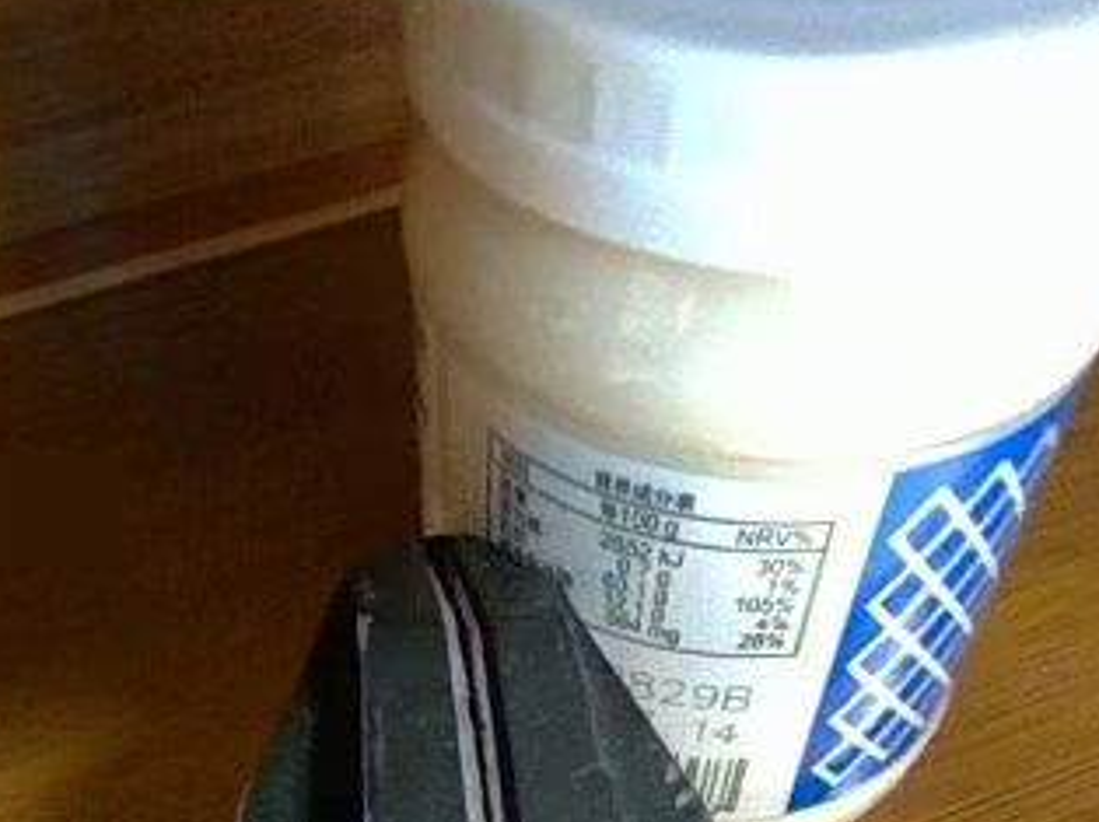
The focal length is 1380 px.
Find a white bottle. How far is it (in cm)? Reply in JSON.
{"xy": [824, 19], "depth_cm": 7.9}
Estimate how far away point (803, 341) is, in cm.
9.0
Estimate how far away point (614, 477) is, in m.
0.10
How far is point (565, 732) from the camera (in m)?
0.08
